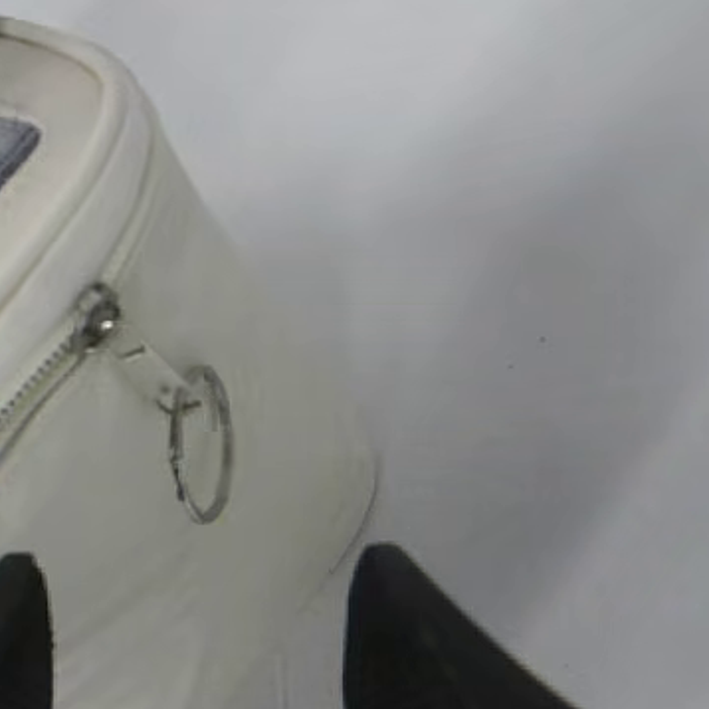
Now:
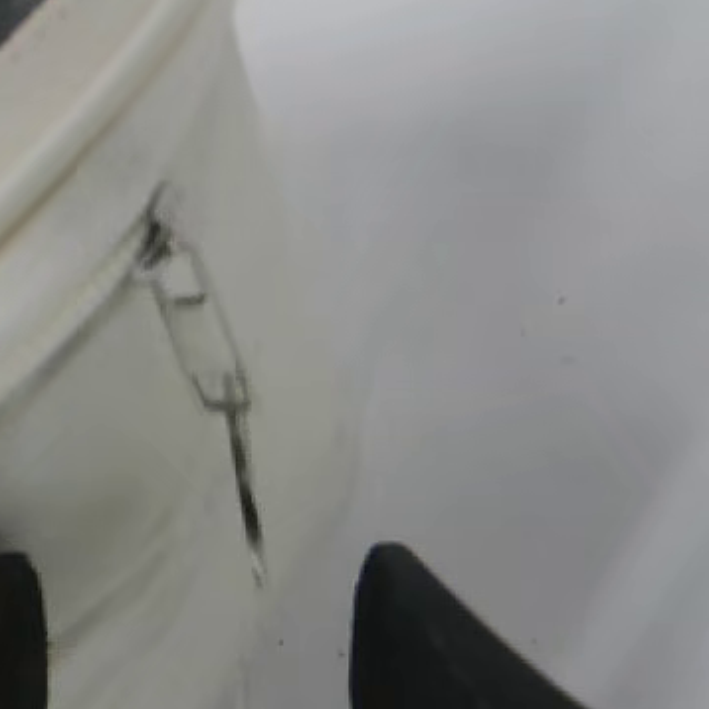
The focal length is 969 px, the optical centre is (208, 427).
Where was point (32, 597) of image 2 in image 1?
on the gripper
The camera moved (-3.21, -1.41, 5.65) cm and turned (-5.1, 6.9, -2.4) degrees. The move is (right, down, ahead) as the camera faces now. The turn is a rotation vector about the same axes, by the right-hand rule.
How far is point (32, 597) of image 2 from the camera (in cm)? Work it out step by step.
In image 1: it moves with the camera, so can't triangulate
Depth ≈ 11.3 cm
